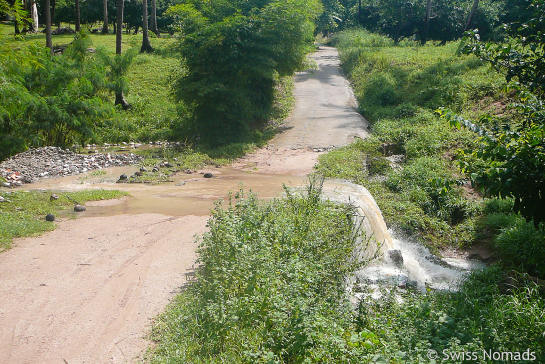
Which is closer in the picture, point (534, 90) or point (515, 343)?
point (515, 343)

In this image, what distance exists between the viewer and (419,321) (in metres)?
5.15

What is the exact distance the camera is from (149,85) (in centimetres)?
2181

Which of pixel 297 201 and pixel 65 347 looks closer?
pixel 65 347

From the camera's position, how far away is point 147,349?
4520 mm

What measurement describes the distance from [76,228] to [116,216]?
865 mm

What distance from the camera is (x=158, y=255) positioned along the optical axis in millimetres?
6852

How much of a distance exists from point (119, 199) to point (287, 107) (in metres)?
11.0

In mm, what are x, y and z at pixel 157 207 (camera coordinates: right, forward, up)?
(-2203, 9297, -478)

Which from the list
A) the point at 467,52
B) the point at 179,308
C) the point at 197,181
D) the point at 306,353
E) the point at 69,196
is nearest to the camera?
the point at 306,353

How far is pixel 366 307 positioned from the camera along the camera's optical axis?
5551 mm

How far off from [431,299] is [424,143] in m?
8.02

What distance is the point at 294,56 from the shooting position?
666 inches

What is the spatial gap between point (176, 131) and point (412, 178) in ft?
28.8

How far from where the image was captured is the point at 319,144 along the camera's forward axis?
1517 cm

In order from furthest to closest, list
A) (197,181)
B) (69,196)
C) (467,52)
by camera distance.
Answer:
(197,181), (69,196), (467,52)

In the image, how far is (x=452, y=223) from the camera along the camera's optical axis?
1002cm

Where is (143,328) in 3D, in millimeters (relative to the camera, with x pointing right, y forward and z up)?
(-1308, 4949, -1484)

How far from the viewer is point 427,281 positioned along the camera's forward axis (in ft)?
25.2

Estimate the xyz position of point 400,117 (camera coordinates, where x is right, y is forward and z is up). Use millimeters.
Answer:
(4519, 17172, 2274)

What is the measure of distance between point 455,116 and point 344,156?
23.7ft

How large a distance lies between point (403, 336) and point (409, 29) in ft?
97.2

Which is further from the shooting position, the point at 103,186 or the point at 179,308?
the point at 103,186
